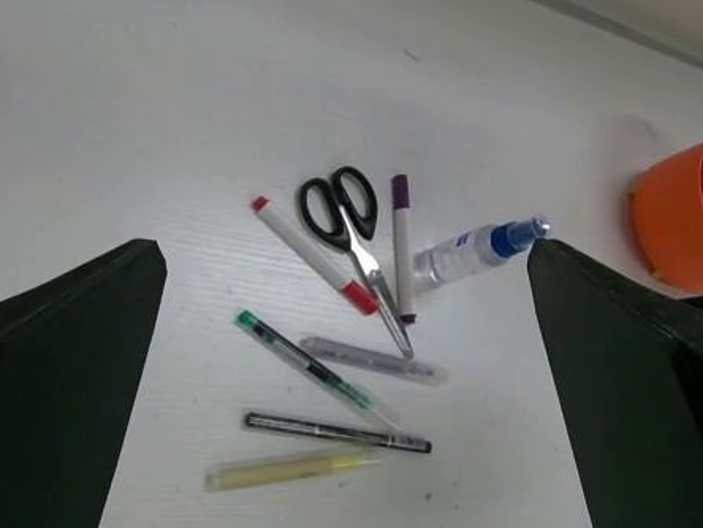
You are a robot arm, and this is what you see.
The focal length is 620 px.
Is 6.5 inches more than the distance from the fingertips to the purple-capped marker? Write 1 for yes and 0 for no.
0
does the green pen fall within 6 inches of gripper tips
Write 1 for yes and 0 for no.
0
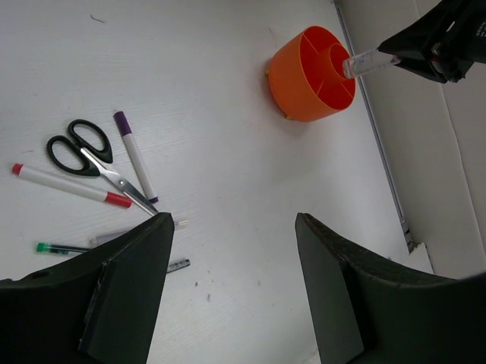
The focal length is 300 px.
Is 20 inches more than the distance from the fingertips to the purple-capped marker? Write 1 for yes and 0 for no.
1
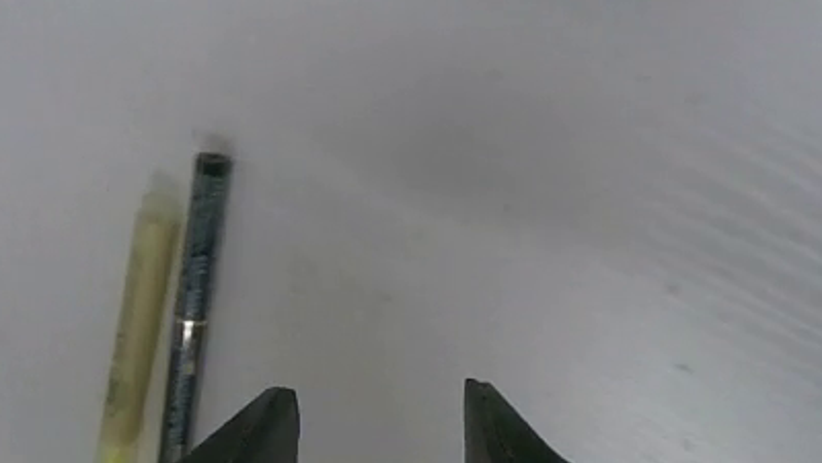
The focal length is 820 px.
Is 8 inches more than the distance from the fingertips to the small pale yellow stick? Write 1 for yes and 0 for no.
1
